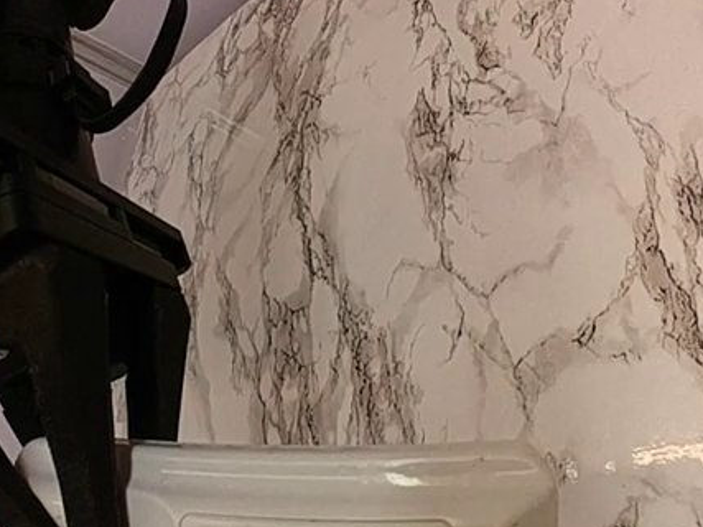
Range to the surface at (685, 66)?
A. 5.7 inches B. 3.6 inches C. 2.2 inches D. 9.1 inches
D. 9.1 inches
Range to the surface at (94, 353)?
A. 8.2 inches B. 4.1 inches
B. 4.1 inches
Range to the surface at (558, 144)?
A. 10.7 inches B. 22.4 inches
A. 10.7 inches
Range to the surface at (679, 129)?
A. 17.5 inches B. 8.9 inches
B. 8.9 inches
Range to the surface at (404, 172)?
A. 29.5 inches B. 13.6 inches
B. 13.6 inches
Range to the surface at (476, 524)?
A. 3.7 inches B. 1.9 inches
A. 3.7 inches
